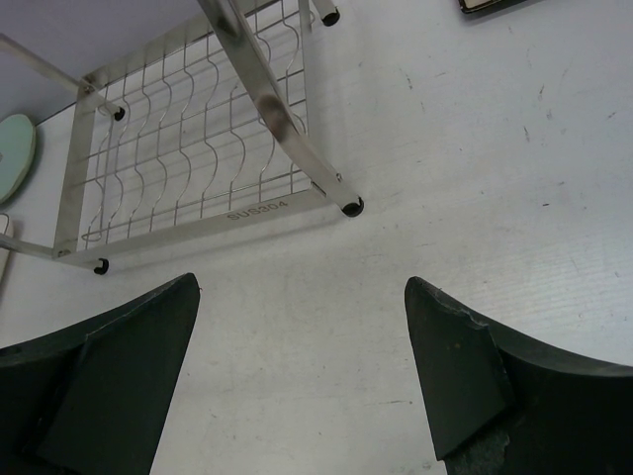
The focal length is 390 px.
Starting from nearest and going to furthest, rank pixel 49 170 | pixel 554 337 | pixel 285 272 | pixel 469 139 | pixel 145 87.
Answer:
1. pixel 554 337
2. pixel 469 139
3. pixel 285 272
4. pixel 145 87
5. pixel 49 170

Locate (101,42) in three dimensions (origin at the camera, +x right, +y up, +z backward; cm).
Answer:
(-34.4, 32.1, -61.1)

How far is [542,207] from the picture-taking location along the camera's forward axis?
32.4 centimetres

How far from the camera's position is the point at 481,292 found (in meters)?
0.327

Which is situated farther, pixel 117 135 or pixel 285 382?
pixel 117 135

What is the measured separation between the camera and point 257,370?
15.70 inches

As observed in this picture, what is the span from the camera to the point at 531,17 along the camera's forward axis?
37.3 centimetres

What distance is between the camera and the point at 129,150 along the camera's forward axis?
593mm

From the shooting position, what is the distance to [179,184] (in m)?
0.524

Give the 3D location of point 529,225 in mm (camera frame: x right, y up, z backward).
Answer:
(180, 15, -325)

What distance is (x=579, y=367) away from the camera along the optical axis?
66 millimetres

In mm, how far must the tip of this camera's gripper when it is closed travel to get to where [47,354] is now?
89

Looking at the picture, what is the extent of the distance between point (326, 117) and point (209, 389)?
332 millimetres

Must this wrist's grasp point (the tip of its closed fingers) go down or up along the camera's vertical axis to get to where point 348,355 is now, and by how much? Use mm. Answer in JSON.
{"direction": "down", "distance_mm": 89}

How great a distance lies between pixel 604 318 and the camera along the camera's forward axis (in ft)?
0.936

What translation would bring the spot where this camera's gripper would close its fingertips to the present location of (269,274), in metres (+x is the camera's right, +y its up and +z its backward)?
(-0.045, -0.018, -0.275)

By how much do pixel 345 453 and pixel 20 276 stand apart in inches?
23.98

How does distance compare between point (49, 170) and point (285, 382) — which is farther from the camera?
point (49, 170)

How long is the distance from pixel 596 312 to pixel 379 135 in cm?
25.3

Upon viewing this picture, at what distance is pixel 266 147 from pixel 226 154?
6.0 cm

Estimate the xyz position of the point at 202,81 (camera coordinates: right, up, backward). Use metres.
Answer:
(-0.166, 0.234, -0.559)

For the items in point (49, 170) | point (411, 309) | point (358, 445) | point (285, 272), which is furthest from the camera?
point (49, 170)

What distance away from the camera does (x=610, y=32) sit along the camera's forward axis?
338 mm

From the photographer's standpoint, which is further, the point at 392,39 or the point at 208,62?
the point at 208,62

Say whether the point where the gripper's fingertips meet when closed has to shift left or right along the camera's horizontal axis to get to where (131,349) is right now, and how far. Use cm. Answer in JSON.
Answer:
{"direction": "left", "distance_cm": 4.1}

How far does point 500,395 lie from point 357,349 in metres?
0.295

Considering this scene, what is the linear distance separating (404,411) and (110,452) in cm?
28.5
